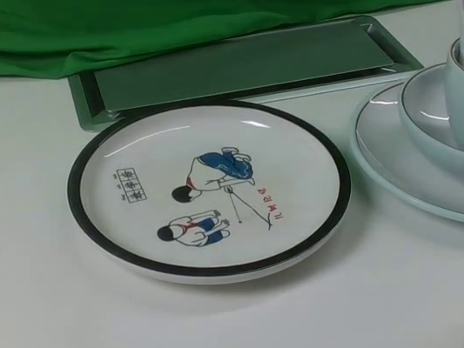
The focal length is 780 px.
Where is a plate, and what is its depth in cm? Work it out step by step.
Position in the image: (211, 189)
Endpoints: (70, 206), (350, 181)
Apparent size = sqrt((350 - 70)^2 + (206 - 181)^2) = 281 px
Physical size ≈ 18.6 cm
Depth = focal length * physical size / apparent size = 780 * 18.6 / 281 = 51.6 cm
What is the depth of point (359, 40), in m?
0.730
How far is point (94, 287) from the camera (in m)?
0.484
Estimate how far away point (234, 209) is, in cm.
53.2
